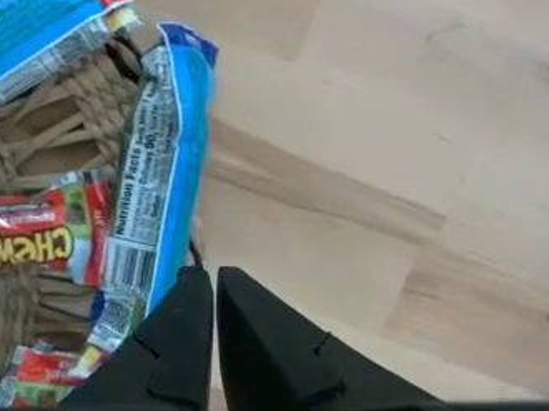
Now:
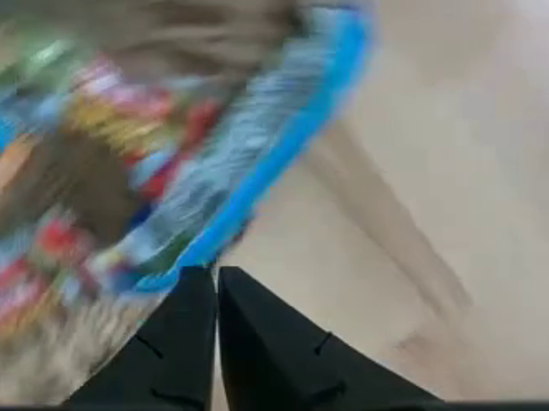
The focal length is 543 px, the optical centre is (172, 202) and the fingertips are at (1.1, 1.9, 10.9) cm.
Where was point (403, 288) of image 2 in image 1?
[379, 241]
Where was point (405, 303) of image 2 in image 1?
[385, 255]
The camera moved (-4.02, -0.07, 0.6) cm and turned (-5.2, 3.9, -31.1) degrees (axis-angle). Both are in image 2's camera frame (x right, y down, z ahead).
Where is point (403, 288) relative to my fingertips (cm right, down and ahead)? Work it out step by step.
Match in image 1: (379, 241)
Lens distortion: small
Corrected for the turn = (379, 241) rotated by (5.2, -3.9, 31.1) degrees = (302, 282)
Parallax in x = 302 - 403 = -101 px
Pixels from centre = 302 - 172 = 130 px
Depth = (focal length · move right - pixels from centre · move ahead) / parallax = (543 · (-4.02) - 130 · 0.6) / (-101) = (-2182.86 - 78) / (-101) = -2260.86 / (-101) = 22.4 cm
Right of the camera = (x - centre x) · depth / focal length = (403 - 172) · 22.4 / 543 = 9.5 cm
Down from the camera = (y - centre y) · depth / focal length = (288 - 202) · 22.4 / 543 = 3.5 cm
Offset = (right, down, depth) - fingertips = (9.5, 3.5, 22.4) - (1.1, 1.9, 10.9) = (8.4, 1.6, 11.5) cm
Is that point where the fingertips would close? no
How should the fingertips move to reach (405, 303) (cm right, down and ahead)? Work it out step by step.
Match in image 1: (385, 255)
Lens distortion: small
Corrected for the turn = (385, 255) rotated by (5.2, -3.9, 31.1) degrees = (300, 296)
Parallax in x = 300 - 405 = -105 px
Pixels from centre = 300 - 172 = 128 px
Depth = (focal length · move right - pixels from centre · move ahead) / parallax = (543 · (-4.02) - 128 · 0.6) / (-105) = (-2182.86 - 76.8) / (-105) = -2259.66 / (-105) = 21.5 cm
Right of the camera = (x - centre x) · depth / focal length = (405 - 172) · 21.5 / 543 = 9.2 cm
Down from the camera = (y - centre y) · depth / focal length = (303 - 202) · 21.5 / 543 = 4.0 cm
Offset = (right, down, depth) - fingertips = (9.2, 4.0, 21.5) - (1.1, 1.9, 10.9) = (8.1, 2.1, 10.6) cm
Is that point where the fingertips would close? no
